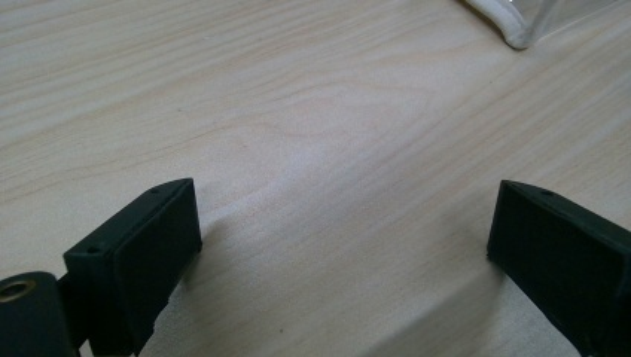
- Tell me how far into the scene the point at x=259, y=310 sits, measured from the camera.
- About 3.5 inches
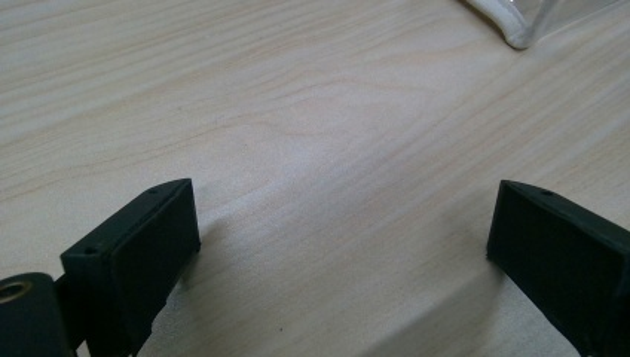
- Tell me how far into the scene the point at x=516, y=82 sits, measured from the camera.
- About 5.0 inches
